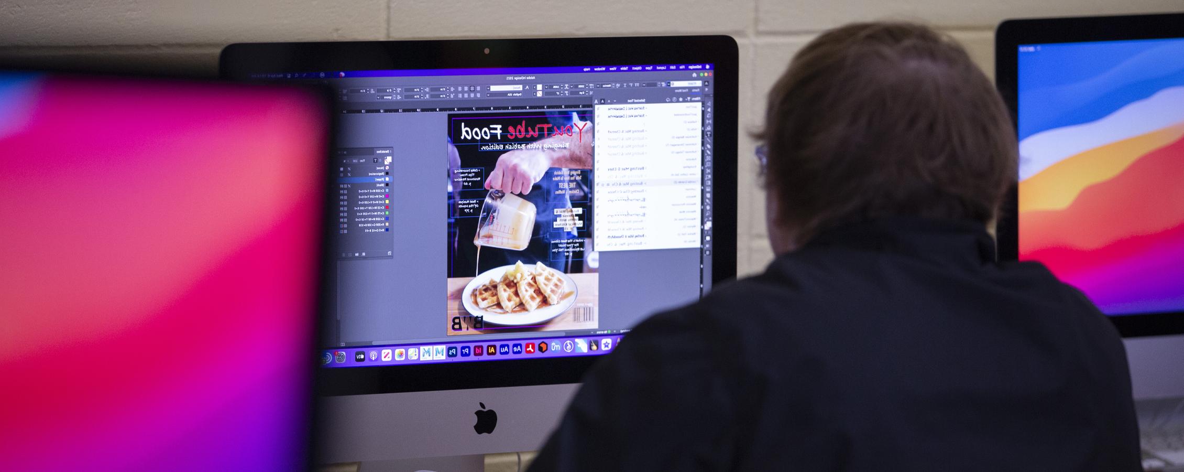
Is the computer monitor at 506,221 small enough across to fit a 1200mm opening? yep
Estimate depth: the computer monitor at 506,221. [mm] 1167
